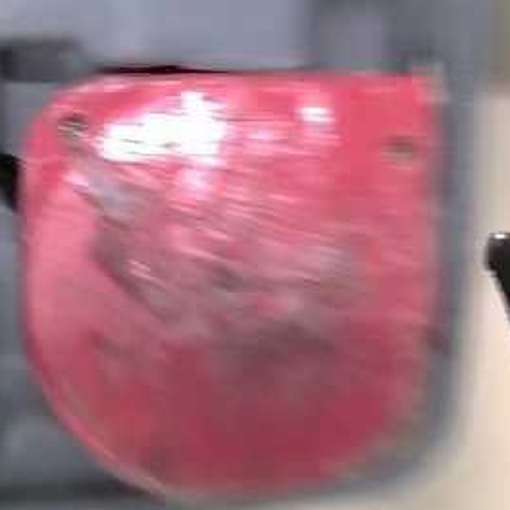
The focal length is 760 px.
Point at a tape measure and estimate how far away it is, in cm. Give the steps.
Pixel: (224, 318)
Edges: (229, 74), (229, 497)
Span in pixels = 497 − 74 = 423 px
Physical span ≈ 5.7 cm
Depth = focal length × physical span / span in pixels = 760 × 5.7 / 423 = 10.2 cm
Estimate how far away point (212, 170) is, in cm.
10.0
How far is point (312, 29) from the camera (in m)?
0.12
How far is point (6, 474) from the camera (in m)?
0.11
